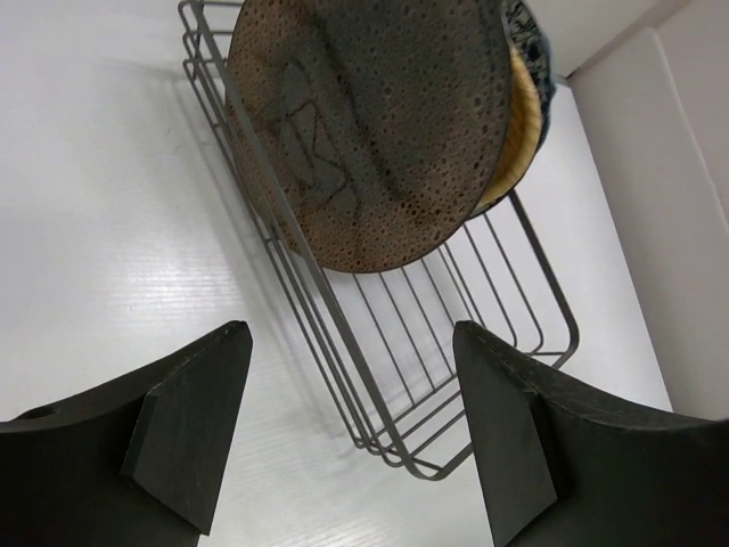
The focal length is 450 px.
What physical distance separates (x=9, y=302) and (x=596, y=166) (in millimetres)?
877

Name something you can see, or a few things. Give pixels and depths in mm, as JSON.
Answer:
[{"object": "brown plate", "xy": [376, 125], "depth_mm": 325}]

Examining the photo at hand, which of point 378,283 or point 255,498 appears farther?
point 378,283

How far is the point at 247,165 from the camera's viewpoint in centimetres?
38.8

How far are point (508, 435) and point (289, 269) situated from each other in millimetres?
314

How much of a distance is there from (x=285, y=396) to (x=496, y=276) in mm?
315

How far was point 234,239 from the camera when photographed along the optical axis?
14.96 inches

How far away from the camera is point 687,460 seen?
0.152ft

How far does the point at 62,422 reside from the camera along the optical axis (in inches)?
2.60

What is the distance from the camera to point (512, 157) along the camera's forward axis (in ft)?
1.050

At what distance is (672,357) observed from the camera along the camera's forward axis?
78.0 cm

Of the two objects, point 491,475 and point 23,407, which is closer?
point 491,475

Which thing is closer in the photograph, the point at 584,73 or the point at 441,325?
the point at 441,325

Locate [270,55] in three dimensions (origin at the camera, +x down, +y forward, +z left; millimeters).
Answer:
(-179, 352, 77)

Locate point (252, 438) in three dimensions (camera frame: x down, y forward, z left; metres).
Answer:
(0.122, 0.343, 0.089)

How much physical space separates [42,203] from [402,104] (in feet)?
0.852

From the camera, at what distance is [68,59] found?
34.4cm

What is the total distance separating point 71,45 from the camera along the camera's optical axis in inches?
13.70
